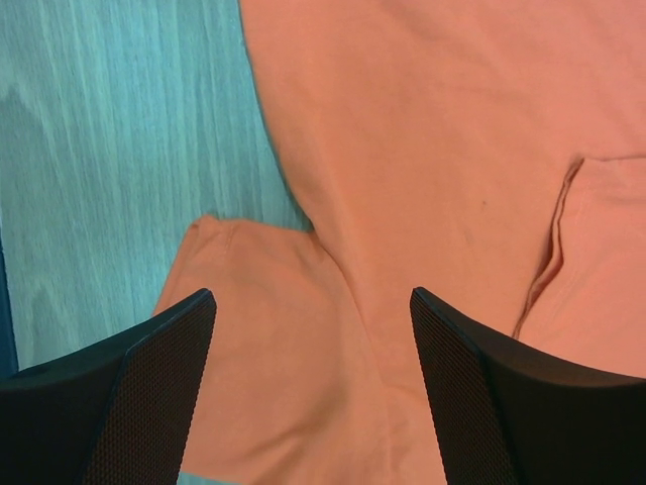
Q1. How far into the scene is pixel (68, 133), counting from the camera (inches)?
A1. about 8.4 in

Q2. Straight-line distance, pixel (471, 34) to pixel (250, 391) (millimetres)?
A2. about 256 mm

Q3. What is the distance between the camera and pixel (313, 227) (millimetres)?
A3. about 242 mm

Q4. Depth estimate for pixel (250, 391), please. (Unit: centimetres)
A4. about 24.7 cm

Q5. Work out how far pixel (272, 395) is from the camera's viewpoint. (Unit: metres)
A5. about 0.249 m

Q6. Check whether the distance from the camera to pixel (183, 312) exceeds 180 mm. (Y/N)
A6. N

